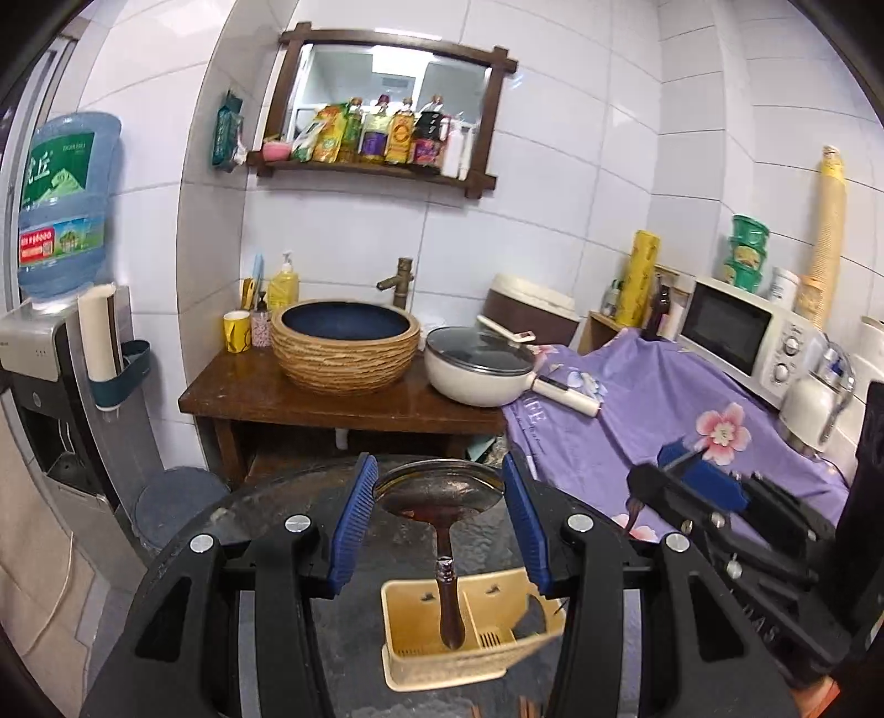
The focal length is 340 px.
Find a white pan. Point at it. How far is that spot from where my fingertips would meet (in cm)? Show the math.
Where the fingertips would meet: at (440, 459), depth ≈ 13.1 cm
White pan: at (474, 367), depth ≈ 74.8 cm
Ahead = object depth − fingertip depth = 74.8 − 13.1 = 61.7 cm
Right of the fingertips ≈ 7.3 cm
Down from the fingertips ≈ -4.4 cm
Total distance = √(ahead² + right² + down²) = √(61.7² + 7.3² + (-4.4)²) = 62.3 cm
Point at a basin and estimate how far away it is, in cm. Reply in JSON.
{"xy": [330, 345], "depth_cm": 67.2}
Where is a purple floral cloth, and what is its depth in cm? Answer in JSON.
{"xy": [661, 392], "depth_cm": 82.9}
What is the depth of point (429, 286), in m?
1.102
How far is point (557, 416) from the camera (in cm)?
80.1
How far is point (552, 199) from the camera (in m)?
1.037
